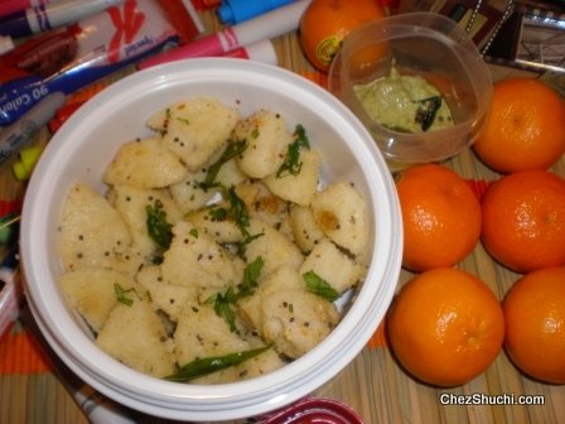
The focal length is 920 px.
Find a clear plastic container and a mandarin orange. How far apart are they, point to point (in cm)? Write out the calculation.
Clear plastic container: pixel (424, 61), depth ~ 54.0 cm
Mandarin orange: pixel (445, 327), depth ~ 44.9 cm
Gap across the image ~ 14.4 cm
Depth gap = 54.0 - 44.9 = 9.1 cm
Distance = sqrt(gap across the image**2 + depth gap**2) = sqrt(14.4**2 + 9.1**2) = 17.0 cm
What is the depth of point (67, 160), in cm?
43.9
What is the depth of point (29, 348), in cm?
49.0
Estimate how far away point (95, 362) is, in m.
0.40
